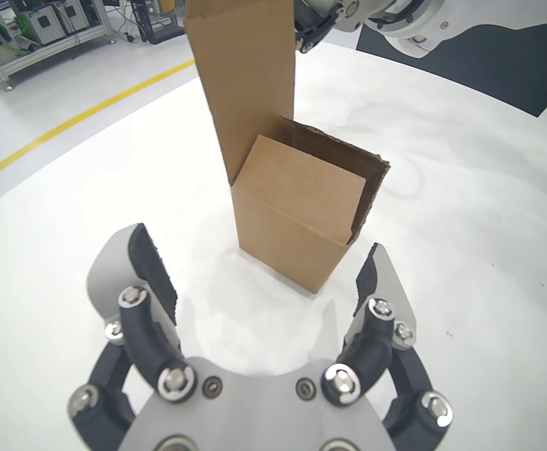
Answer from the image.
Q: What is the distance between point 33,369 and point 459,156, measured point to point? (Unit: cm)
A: Point 33,369 and point 459,156 sit about 50.7 centimetres from each other.
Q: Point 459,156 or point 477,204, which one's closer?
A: Between point 477,204 and point 459,156, the one that comes first in depth is point 477,204.
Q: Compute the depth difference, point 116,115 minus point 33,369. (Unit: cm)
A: How much farther point 116,115 is than point 33,369 from the camera: 130.4 centimetres.
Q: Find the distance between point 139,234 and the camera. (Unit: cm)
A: The scene depth at point 139,234 is 9.0 centimetres.
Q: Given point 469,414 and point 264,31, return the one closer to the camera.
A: Comparing how far point 469,414 and point 264,31 are from the camera, the nearer is point 264,31.
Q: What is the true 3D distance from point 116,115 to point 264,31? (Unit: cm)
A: The direct distance between point 116,115 and point 264,31 works out to 184.1 centimetres.
